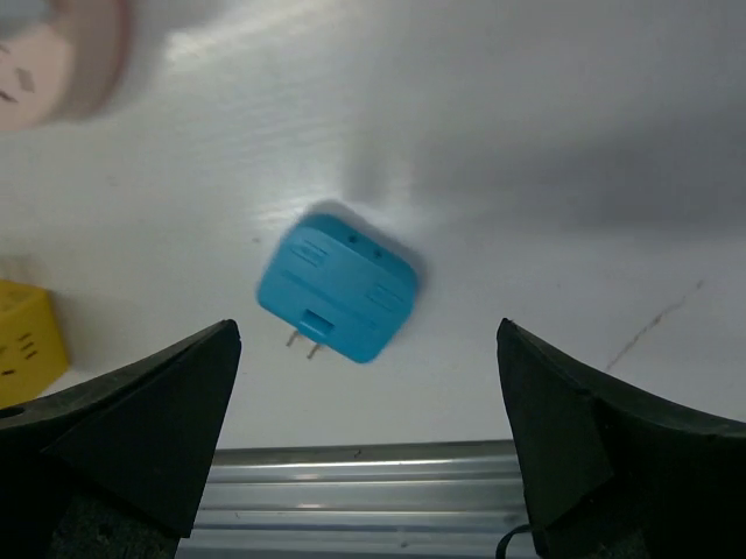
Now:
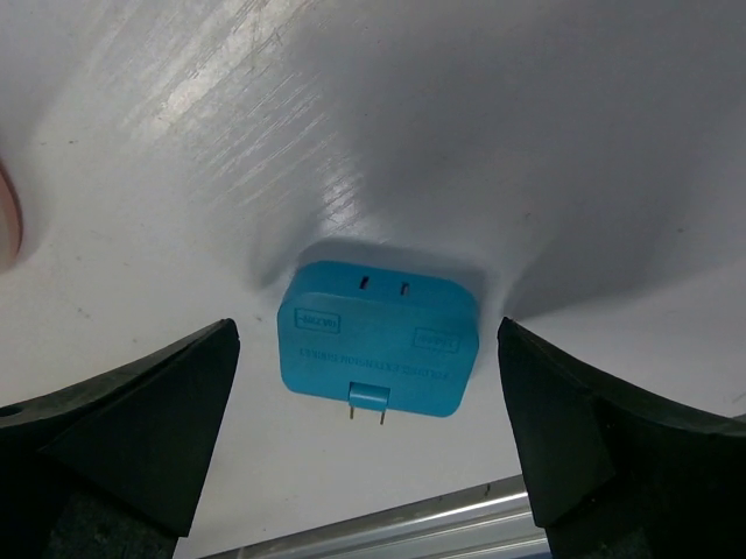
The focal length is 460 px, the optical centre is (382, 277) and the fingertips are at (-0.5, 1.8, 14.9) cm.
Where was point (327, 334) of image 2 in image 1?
[310, 265]
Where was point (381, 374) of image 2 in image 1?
[332, 311]
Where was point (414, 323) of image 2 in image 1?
[376, 279]
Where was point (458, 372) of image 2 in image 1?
[387, 328]
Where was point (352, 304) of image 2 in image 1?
[340, 249]
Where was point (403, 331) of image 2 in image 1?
[365, 282]
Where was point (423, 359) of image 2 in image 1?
[369, 309]
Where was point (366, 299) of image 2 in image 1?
[352, 250]
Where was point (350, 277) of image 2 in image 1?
[344, 232]
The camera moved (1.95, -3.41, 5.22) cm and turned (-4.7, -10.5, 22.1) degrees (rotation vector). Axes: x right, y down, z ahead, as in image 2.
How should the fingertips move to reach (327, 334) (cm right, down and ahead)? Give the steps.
Same point in image 1: (310, 265)
Lens distortion: small
Corrected for the turn = (310, 265) rotated by (4.7, 10.5, -22.1) degrees = (386, 240)
Shift in y = 240 − 334 = -94 px
Pixels from centre = 240 − 277 = -37 px
Depth = (focal length × move down − pixels from centre × move ahead) ÷ shift = (460 × (-3.41) − (-37) × 5.22) ÷ (-94) = (-1568.6 − (-193.14)) ÷ (-94) = -1375.46 ÷ (-94) = 14.6 cm
Right of the camera = (x − centre x) × depth ÷ focal length = (327 − 382) × 14.6 ÷ 460 = -1.7 cm
Down from the camera = (y − centre y) × depth ÷ focal length = (334 − 277) × 14.6 ÷ 460 = 1.8 cm
From the fingertips = (right, down, depth) − fingertips = (-1.7, 1.8, 14.6) − (-0.5, 1.8, 14.9) = (-1.2, 0.0, -0.3) cm
Between the fingers? yes
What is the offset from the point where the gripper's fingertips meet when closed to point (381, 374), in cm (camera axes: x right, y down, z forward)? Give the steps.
Same point in image 1: (332, 311)
Lens distortion: small
Corrected for the turn = (332, 311) rotated by (4.7, 10.5, -22.1) degrees = (424, 274)
Shift in y = 274 − 374 = -100 px
Pixels from centre = 274 − 277 = -3 px
Depth = (focal length × move down − pixels from centre × move ahead) ÷ shift = (460 × (-3.41) − (-3) × 5.22) ÷ (-100) = (-1568.6 − (-15.66)) ÷ (-100) = -1552.94 ÷ (-100) = 15.5 cm
Right of the camera = (x − centre x) × depth ÷ focal length = (381 − 382) × 15.5 ÷ 460 = 0.0 cm
Down from the camera = (y − centre y) × depth ÷ focal length = (374 − 277) × 15.5 ÷ 460 = 3.3 cm
From the fingertips = (right, down, depth) − fingertips = (0.0, 3.3, 15.5) − (-0.5, 1.8, 14.9) = (0.5, 1.5, 0.6) cm
Between the fingers? maybe
